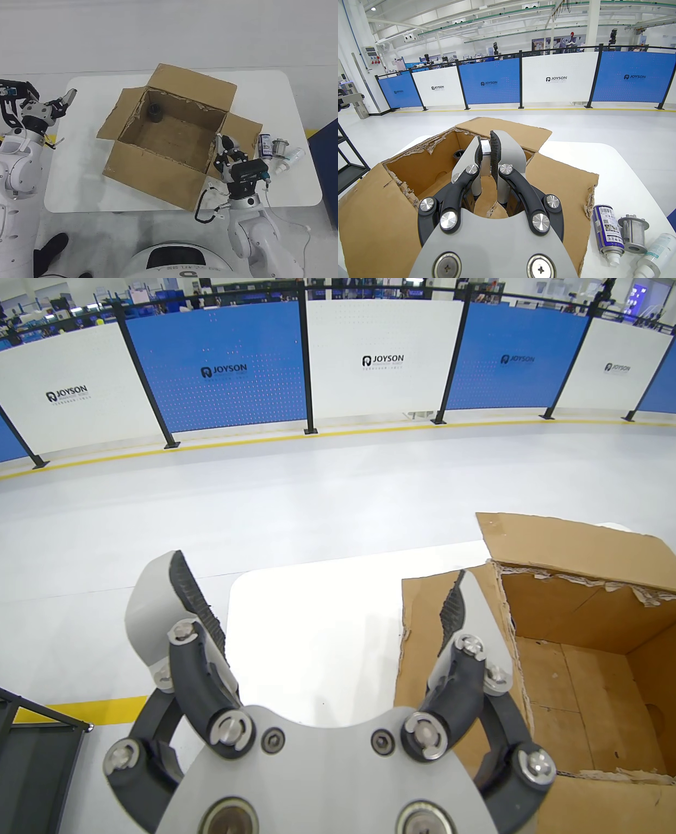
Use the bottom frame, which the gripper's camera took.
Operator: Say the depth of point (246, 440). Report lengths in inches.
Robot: It's 101.5 in away.
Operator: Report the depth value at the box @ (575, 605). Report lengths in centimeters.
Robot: It's roughly 36.5 cm from the lens.
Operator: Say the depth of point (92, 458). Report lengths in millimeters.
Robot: Roughly 2366 mm.
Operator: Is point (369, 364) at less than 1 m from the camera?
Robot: no
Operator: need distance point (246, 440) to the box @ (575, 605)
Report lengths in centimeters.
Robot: Around 283.2 cm, point to point.
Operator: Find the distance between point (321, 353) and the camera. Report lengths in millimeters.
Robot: Looks like 2275 mm.
